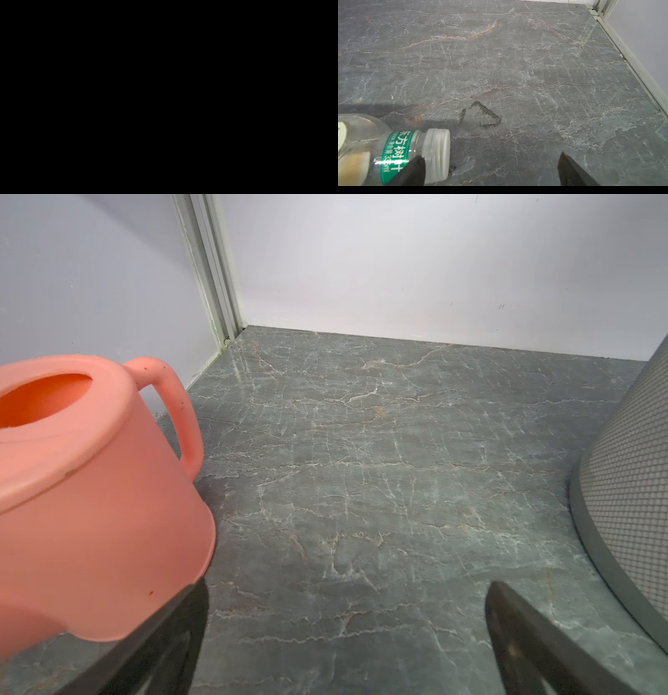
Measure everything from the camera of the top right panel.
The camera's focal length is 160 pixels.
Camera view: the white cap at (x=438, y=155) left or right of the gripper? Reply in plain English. From the hand's current position, the white cap at (x=438, y=155) is to the left.
